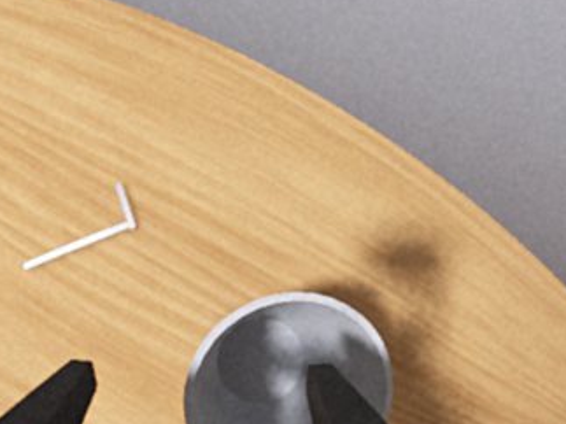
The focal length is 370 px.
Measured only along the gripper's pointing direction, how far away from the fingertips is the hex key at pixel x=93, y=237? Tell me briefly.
I'd say 12.4 cm.

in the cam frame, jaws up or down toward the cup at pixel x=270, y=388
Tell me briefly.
Needs to go down.

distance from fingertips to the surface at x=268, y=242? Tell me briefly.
roughly 14.0 cm

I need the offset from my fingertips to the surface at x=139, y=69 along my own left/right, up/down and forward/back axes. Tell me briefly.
5.7 cm to the left, 12.2 cm up and 17.9 cm forward to get there.

